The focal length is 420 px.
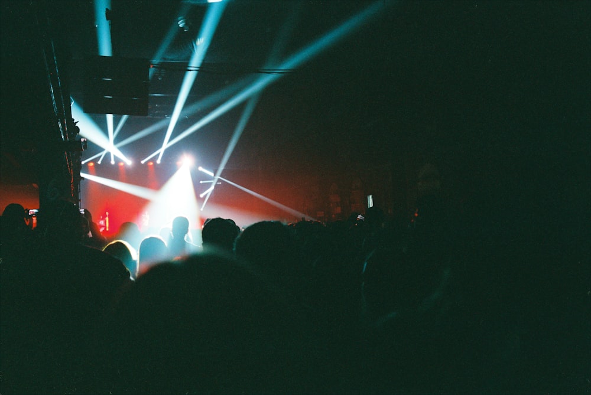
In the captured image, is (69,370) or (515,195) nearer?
(69,370)

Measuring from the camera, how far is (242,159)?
74.8 ft

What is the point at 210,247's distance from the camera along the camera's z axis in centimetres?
258

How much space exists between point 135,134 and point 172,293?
20.9 meters

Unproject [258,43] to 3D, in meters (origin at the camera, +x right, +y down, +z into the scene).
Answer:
(-1.03, -4.32, 11.89)

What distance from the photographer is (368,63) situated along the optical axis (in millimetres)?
11984

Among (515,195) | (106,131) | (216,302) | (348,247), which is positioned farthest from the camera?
(106,131)

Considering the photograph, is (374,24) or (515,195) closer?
(515,195)

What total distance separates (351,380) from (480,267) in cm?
143

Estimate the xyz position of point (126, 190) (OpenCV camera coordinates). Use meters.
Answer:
(-9.34, -0.39, 23.41)

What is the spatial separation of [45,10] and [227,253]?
5067mm

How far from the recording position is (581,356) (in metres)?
4.71

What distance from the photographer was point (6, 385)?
92.7 inches

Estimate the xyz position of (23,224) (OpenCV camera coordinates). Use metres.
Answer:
(-2.53, 0.25, 3.95)

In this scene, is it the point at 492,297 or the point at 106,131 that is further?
the point at 106,131

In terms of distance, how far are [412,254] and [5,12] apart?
523 centimetres

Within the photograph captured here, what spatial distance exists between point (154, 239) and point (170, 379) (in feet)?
10.4

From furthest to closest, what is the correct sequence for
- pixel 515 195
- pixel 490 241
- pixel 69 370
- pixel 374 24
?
pixel 374 24
pixel 515 195
pixel 490 241
pixel 69 370

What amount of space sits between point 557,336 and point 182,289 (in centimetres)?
465

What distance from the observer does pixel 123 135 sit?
20859mm

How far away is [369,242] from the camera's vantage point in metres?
4.86

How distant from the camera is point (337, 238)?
4.40m

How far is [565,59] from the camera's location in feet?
21.5
